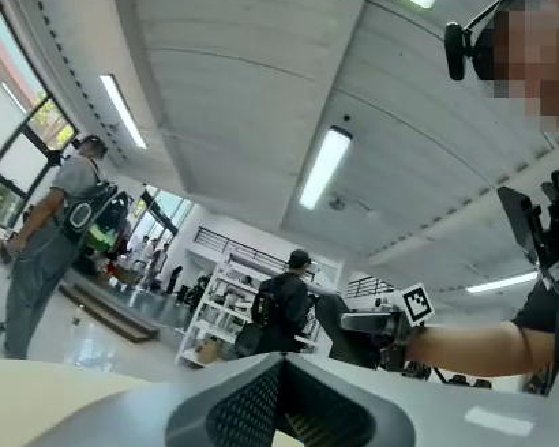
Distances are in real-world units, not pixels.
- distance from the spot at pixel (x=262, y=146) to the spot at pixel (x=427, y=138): 178.8 cm
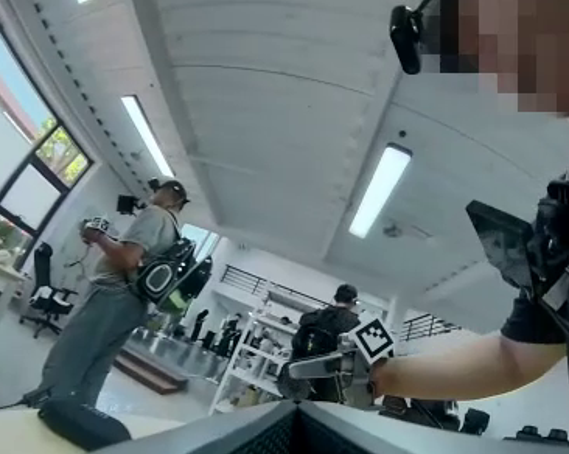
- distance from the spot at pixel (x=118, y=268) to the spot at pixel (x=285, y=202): 239.3 cm
